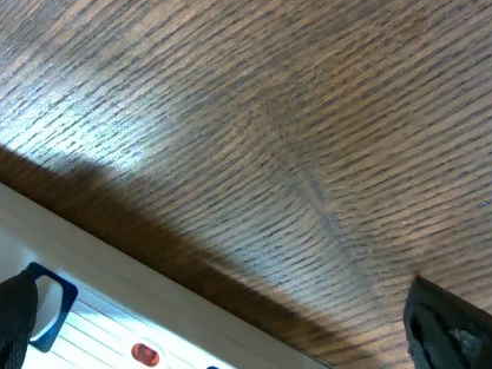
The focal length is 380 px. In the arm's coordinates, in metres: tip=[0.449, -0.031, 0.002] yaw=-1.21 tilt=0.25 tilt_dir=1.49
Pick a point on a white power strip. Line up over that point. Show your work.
White power strip: pixel (135, 309)
Where the gripper would land: (233, 263)
Error right in the image ≈ -0.021 m
Error up in the image ≈ -0.006 m
Image right, in the arm's axes = (cos(yaw), sin(yaw)) = (cos(-1.21), sin(-1.21)) = (0.353, -0.936)
Image up, in the arm's axes = (-sin(yaw), cos(yaw)) = (0.936, 0.353)
Move = error right · image right + error up · image up = -0.021 · (0.353, -0.936) + (-0.006) · (0.936, 0.353) = (-0.013, 0.018) m
New position = tip + move = (0.449, -0.031) + (-0.013, 0.018) = (0.436, -0.013) m
Distance to move = √((-0.013)² + 0.018²) = 0.022 m
Already lined up (within 0.02 m)? 0.022 ≥ 0.02, so no
